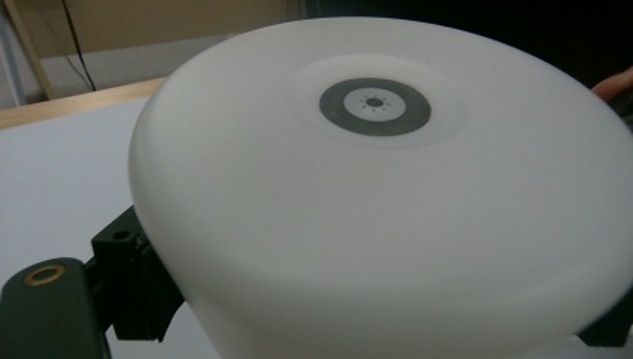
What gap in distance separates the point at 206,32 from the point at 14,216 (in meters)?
1.58

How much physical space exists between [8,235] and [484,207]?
0.27 metres

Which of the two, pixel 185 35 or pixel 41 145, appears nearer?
pixel 41 145

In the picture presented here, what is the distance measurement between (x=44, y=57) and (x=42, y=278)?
5.187 feet

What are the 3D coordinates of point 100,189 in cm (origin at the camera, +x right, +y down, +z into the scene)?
(-16.3, 0.7, 24.3)

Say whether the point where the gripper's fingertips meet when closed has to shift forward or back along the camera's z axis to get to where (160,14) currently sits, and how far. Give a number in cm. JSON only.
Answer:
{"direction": "forward", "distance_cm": 126.5}

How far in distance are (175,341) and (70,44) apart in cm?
150.4

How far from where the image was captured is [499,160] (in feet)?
0.22

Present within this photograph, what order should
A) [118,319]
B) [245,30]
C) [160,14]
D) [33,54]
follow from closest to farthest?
1. [118,319]
2. [33,54]
3. [160,14]
4. [245,30]

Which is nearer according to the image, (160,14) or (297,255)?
(297,255)

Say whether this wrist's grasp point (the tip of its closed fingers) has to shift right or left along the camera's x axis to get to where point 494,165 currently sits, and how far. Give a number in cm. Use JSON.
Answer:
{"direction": "right", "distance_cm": 2.7}

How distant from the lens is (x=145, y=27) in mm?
1369

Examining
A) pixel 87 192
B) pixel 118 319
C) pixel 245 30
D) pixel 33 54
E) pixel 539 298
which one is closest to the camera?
pixel 539 298

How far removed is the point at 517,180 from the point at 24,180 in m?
0.32

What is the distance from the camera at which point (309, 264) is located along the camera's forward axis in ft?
0.18

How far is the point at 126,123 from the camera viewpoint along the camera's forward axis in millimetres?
315

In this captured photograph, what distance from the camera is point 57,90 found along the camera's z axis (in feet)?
4.46

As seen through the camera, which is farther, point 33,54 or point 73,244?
point 33,54

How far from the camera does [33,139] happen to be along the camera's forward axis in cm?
28.2

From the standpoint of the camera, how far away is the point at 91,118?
31.4 cm

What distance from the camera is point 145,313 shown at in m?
0.08

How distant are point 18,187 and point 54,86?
147.5 cm

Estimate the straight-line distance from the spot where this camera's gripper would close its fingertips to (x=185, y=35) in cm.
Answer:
167.0

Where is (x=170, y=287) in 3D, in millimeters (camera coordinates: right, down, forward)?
(-39, 29, 86)

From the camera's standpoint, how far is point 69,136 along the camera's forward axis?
290mm

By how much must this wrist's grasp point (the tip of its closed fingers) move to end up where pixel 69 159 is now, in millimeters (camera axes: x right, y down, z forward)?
(-215, -24, 153)

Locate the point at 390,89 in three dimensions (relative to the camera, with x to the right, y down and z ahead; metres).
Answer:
(0.020, -0.024, 0.085)
